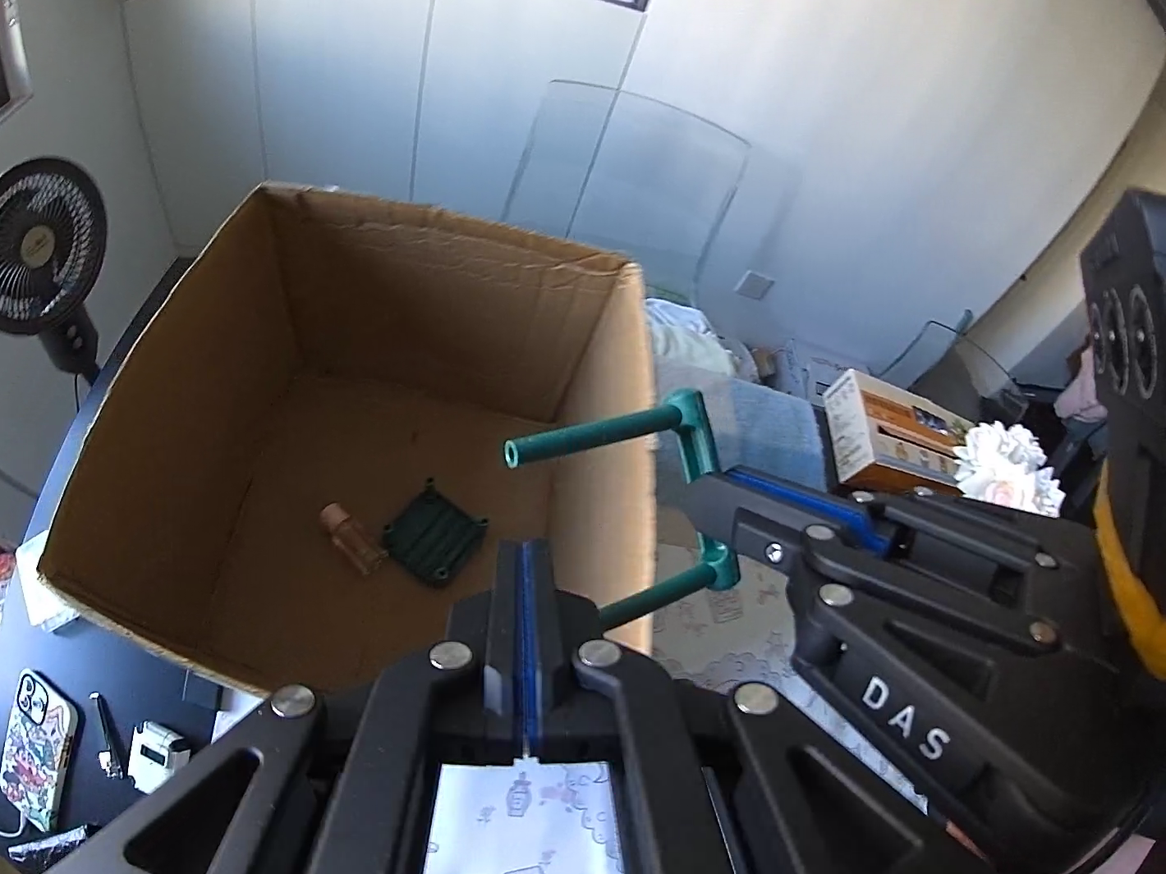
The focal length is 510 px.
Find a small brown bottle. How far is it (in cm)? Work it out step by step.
Position in the image: (351, 537)
Endpoints: (322, 509), (378, 568)
Size in the image = √((378 - 322)² + (568 - 509)²) = 81 px
Physical size ≈ 6.3 cm
Distance = focal length × physical size / size in the image = 510 × 6.3 / 81 = 39.7 cm
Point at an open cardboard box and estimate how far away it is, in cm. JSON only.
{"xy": [198, 406], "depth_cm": 28.5}
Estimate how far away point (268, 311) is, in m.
0.361
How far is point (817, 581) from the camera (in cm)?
9.0
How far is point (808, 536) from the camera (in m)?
0.103
